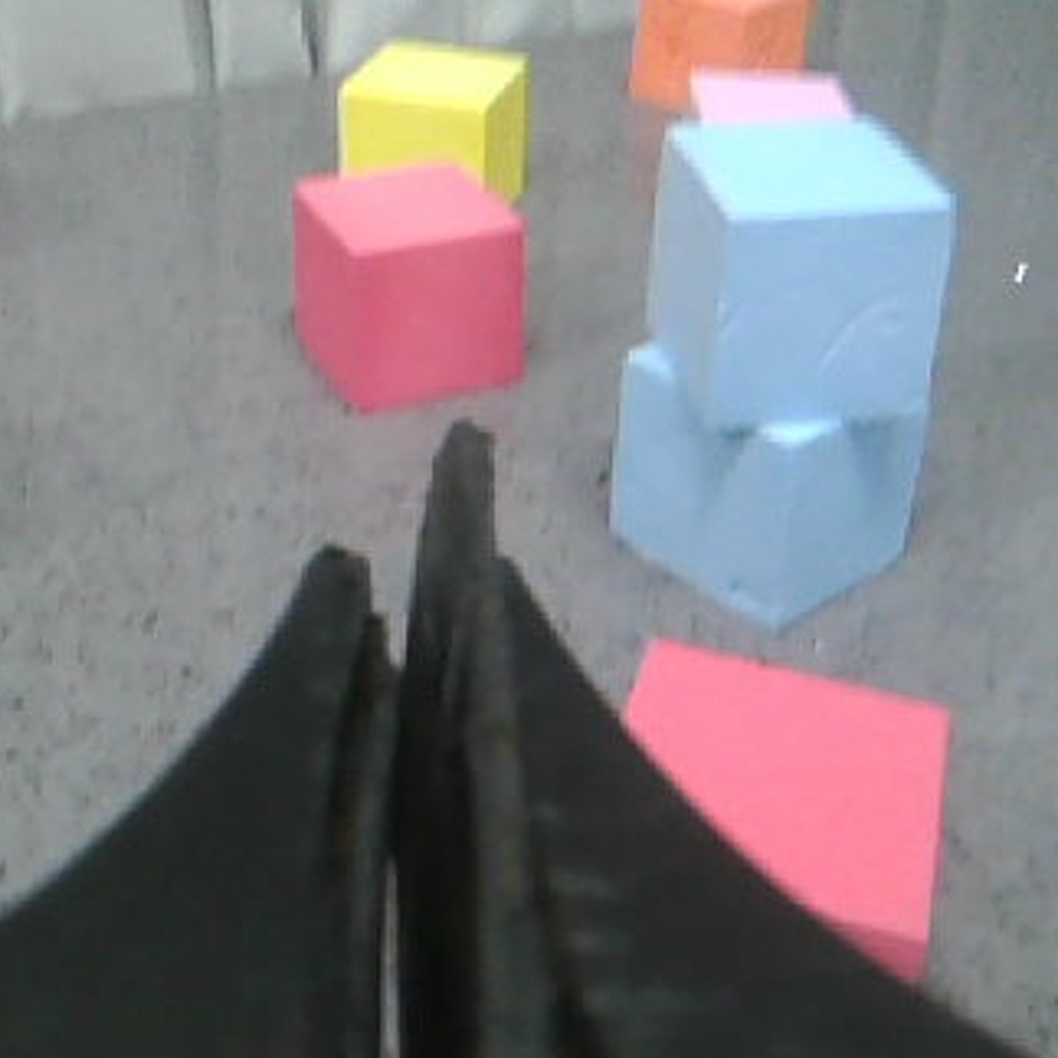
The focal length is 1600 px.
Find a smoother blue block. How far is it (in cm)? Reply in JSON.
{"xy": [777, 515], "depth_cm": 42.0}
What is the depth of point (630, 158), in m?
0.743
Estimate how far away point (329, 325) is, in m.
0.541
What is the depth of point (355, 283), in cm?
51.1
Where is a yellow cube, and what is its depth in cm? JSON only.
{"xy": [420, 99], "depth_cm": 63.3}
